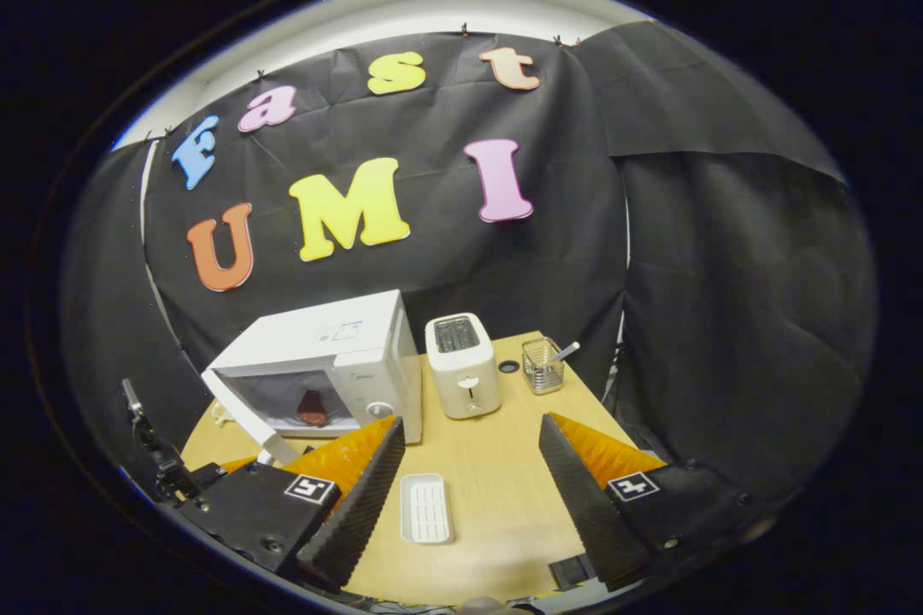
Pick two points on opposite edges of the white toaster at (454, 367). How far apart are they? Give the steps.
Real size ≈ 11.0 cm
Endpoints: (432, 372), (495, 359)
Size in the image = √((495 − 432)² + (372 − 359)²) = 64 px
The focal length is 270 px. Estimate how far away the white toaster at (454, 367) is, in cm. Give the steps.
Distance from the camera = focal length × real size ÷ size in the image = 270 × 11.0 ÷ 64 = 46.4 cm
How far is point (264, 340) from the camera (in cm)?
44.2
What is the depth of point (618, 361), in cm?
104.5
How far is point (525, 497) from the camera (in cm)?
32.2
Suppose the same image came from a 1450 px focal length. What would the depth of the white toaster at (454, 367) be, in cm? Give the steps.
Distance from the camera = focal length × real size ÷ size in the image = 1450 × 11.0 ÷ 64 = 249.2 cm
